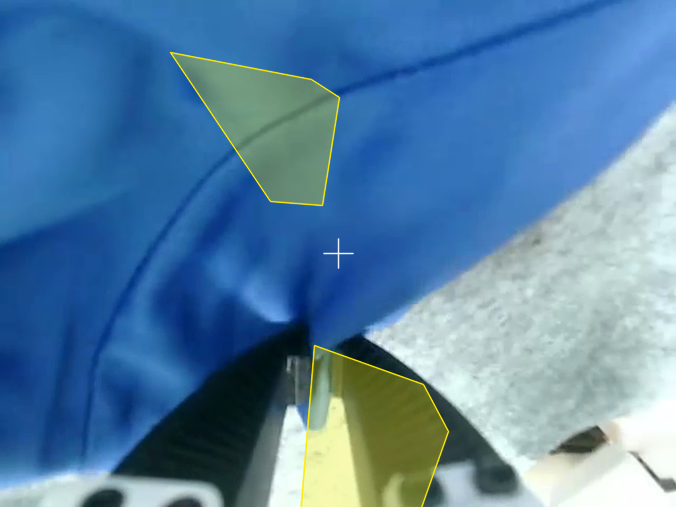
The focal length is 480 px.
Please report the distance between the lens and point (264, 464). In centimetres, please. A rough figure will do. 10 cm
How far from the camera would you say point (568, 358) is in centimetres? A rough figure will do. 17 cm
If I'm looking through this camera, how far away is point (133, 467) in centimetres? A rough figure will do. 8 cm
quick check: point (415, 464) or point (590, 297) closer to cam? Point (415, 464)
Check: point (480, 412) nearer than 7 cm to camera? Nope
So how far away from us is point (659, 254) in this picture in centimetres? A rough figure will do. 14 cm
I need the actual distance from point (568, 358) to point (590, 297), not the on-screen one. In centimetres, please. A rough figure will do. 3 cm
